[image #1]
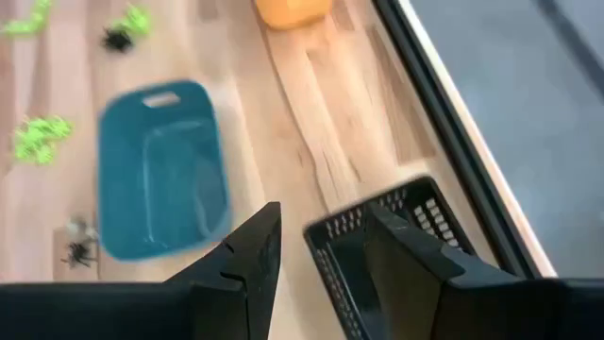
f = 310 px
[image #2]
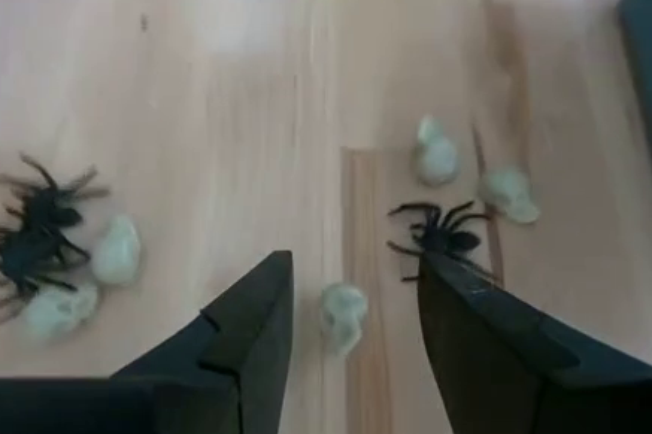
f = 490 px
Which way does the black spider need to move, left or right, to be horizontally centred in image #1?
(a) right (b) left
(a) right

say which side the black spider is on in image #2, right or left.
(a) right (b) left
(a) right

